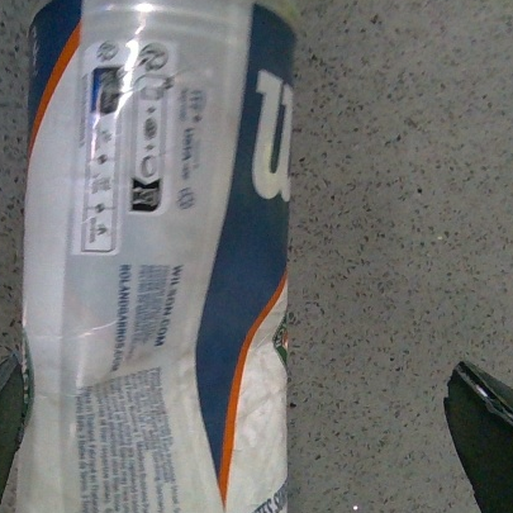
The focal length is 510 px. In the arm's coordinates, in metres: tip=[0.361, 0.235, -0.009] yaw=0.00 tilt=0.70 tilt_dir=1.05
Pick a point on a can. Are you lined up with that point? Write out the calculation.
Can: at (153, 451)
Spot straight below the gripper: (210, 368)
Gap right in the image ≈ -0.013 m
Gap up in the image ≈ -0.016 m
Image right, in the arm's axes = (cos(yaw), sin(yaw)) = (cos(0.00), sin(0.00)) = (1.000, 0.000)
Image up, in the arm's axes = (-sin(yaw), cos(yaw)) = (0.000, 1.000)
Move = gap right * image right + gap up * image up = -0.013 * (1.000, 0.000) + (-0.016) * (0.000, 1.000) = (-0.013, -0.016) m
Target = tip + move = (0.361, 0.235) + (-0.013, -0.016) = (0.348, 0.219) m
Length of the move = sqrt((-0.013)^2 + (-0.016)^2) = 0.021 m
Lined up (within 0.02 m)? 0.021 >= 0.02, so no
